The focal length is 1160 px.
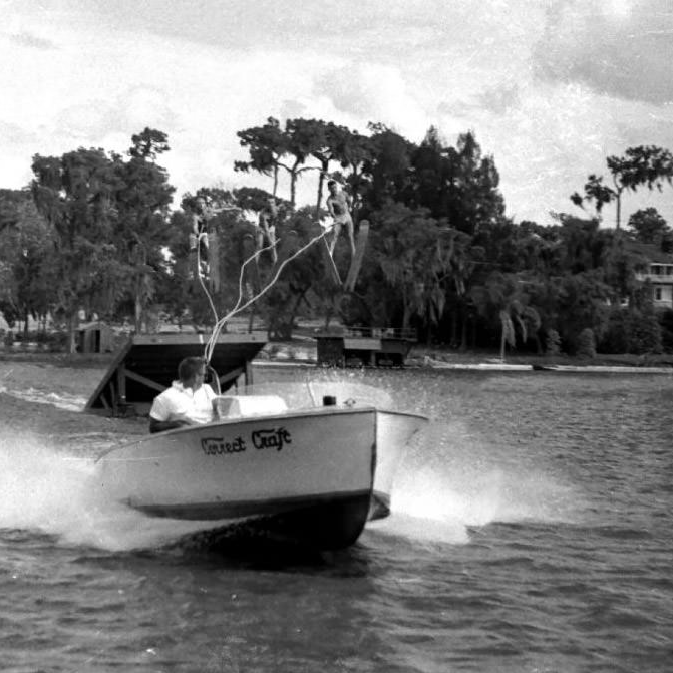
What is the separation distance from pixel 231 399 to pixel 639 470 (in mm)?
12738

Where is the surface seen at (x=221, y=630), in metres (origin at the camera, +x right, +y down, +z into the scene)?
(-1.01, 2.56, 10.10)

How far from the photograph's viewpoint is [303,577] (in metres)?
11.9

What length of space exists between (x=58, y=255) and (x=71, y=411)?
42913 mm

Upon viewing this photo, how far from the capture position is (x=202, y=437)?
12152mm

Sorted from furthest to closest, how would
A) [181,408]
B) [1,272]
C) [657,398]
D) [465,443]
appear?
1. [1,272]
2. [657,398]
3. [465,443]
4. [181,408]

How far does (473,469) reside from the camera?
873 inches

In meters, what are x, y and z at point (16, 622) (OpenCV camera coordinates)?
(-2.78, 2.49, 10.07)

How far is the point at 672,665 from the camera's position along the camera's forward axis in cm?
950

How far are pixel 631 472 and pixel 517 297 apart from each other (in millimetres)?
57188

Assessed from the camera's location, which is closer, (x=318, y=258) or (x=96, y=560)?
(x=96, y=560)

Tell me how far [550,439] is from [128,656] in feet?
71.0

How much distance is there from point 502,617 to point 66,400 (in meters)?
27.9

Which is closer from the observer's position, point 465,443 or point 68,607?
point 68,607

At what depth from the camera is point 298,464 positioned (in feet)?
39.5

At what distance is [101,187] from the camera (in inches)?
2923

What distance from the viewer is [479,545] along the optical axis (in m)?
14.0

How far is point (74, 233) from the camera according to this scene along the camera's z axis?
73.7m

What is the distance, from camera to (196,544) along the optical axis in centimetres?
1333

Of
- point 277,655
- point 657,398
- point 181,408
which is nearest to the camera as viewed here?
point 277,655

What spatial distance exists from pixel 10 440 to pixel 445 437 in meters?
11.0

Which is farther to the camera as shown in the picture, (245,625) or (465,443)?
(465,443)

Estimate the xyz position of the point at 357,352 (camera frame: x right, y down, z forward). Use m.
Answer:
(1.33, 1.01, 73.14)
